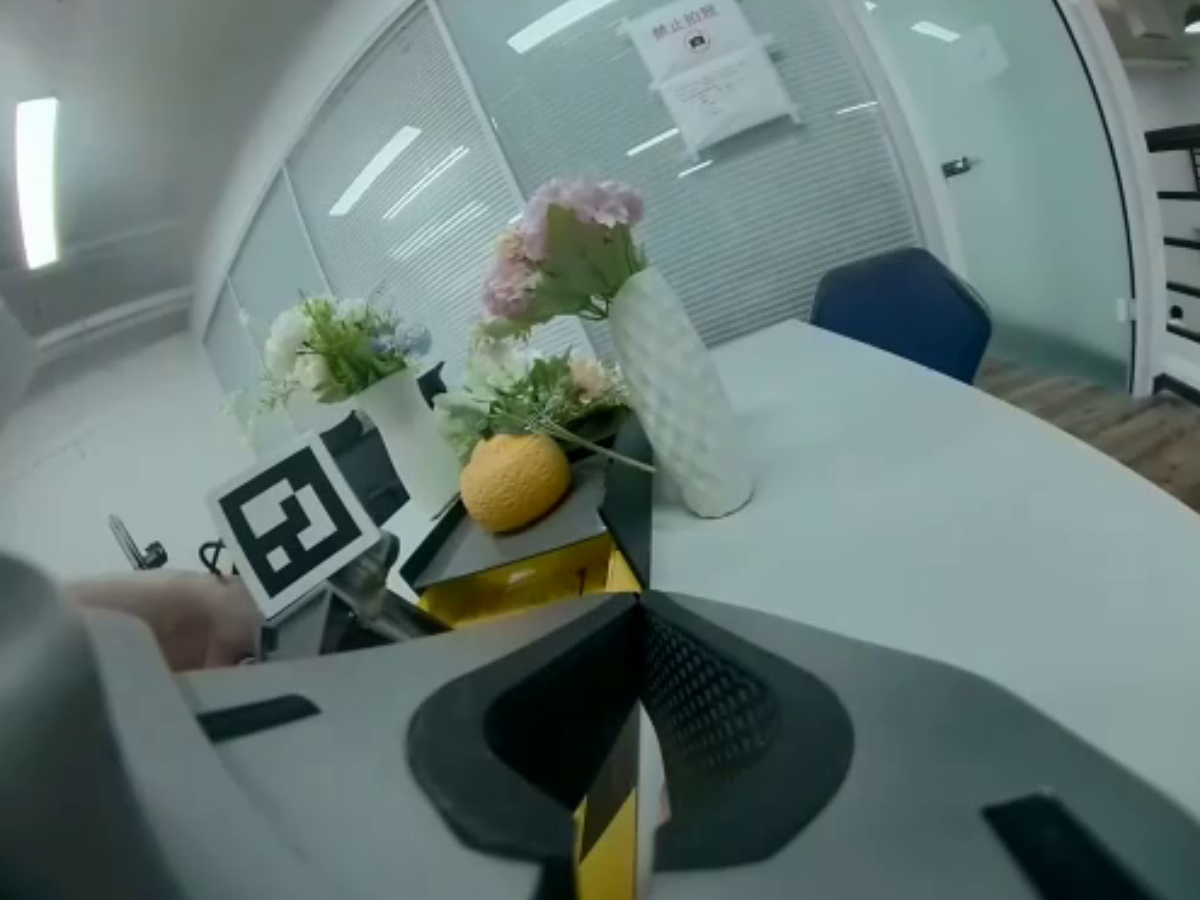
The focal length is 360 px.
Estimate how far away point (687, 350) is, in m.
0.260
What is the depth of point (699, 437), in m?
0.269
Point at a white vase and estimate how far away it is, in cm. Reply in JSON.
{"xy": [667, 365], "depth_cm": 25.6}
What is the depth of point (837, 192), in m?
0.864
